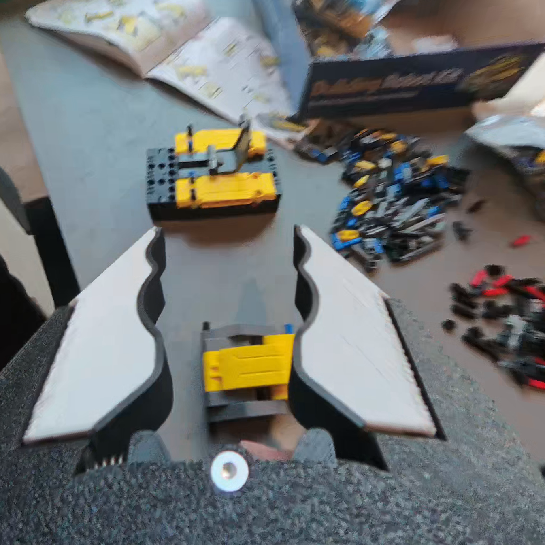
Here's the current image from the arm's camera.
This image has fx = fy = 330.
The distance from the camera to the grey table at 104,135 comes out to twenty-nine centimetres.
Out of the yellow-and-grey brick assembly at 245,370 and the black-and-yellow block at 213,181, closest to the camera is the yellow-and-grey brick assembly.
The camera is separated from the point at 116,362 by seven centimetres.
Seen from the camera, the point at 49,154 lies at a depth of twenty-seven centimetres.
The vector from the black-and-yellow block at 213,181 to the grey table at 104,135 has a length of fourteen centimetres.
The point at 414,244 is at a depth of twenty-eight centimetres.
